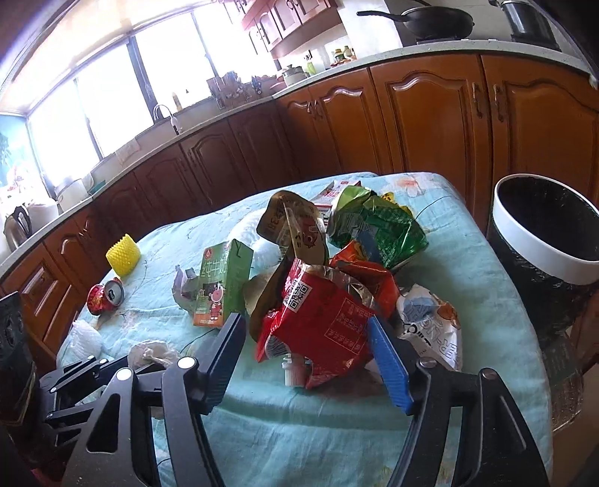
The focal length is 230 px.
Estimate the distance between the camera and point <422, 151>. In centimeters, please.
about 69.0 cm
Estimate the distance between the camera and the red snack bag at <318, 322>. In centimeters, please.
about 11.6 cm
Estimate the distance between the camera and point <483, 272>. In centimeters, please.
about 15.2 cm
Estimate the distance between the camera and the green snack bag at <374, 229>. In centimeters, please.
about 17.0 cm
